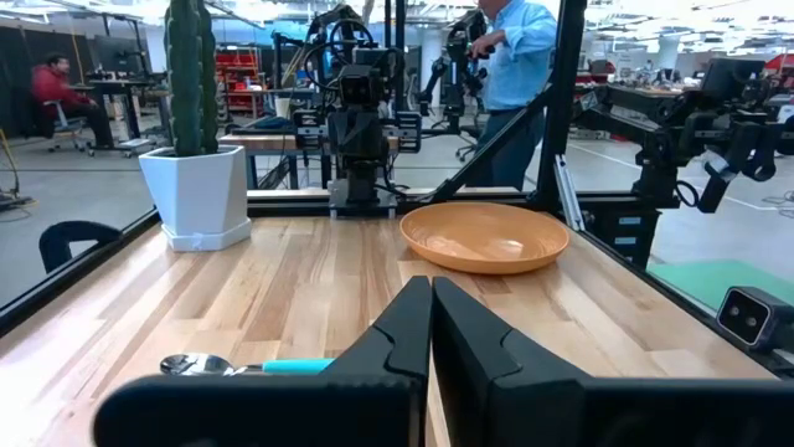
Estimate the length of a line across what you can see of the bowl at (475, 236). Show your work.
Physical size ≈ 24.7 cm
Edge pixels: (406, 238), (568, 238)
Apparent size = 568 − 406 = 162 px
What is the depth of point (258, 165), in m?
2.162
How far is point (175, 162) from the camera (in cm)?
55.7
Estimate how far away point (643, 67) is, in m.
4.081
